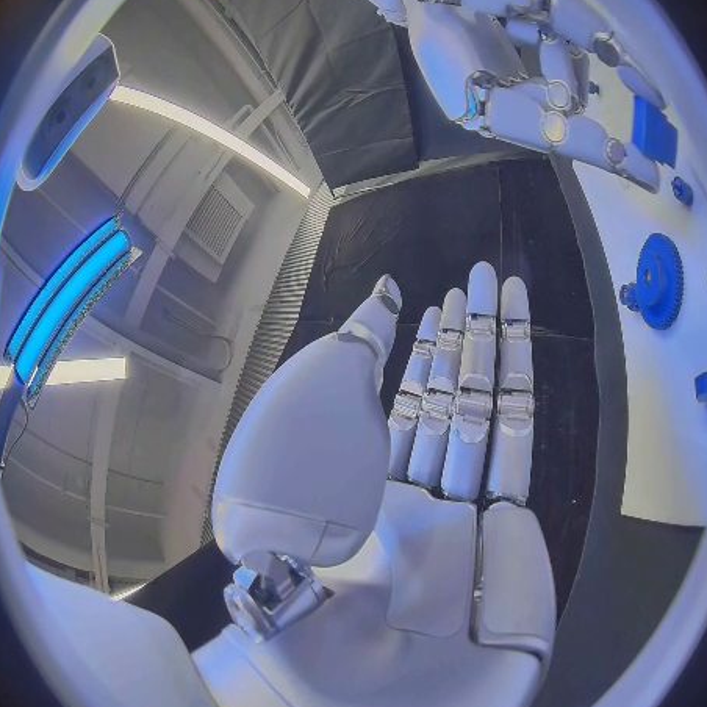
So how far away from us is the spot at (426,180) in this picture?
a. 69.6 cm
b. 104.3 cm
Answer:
b. 104.3 cm
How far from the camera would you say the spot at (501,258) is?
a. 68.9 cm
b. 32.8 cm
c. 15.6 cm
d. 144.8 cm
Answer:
a. 68.9 cm
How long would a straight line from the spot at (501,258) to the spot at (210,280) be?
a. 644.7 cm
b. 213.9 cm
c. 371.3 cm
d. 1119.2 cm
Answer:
b. 213.9 cm
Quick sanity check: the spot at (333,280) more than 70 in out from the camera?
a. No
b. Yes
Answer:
a. No
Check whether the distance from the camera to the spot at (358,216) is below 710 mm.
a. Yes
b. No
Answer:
b. No
